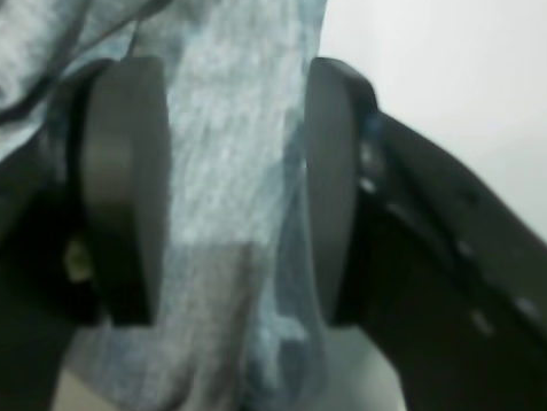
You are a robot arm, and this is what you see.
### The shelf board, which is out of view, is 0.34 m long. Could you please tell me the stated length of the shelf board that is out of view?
The shelf board is stated to be 0.34 m long.

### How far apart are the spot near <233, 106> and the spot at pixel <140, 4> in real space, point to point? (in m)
0.029

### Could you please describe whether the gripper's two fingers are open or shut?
The gripper's two fingers are open, with a gap between them.

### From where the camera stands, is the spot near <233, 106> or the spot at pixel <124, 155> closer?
spot at pixel <124, 155>

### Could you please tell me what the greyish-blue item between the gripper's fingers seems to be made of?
Soft fabric

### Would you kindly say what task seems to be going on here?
Handling a piece of cloth

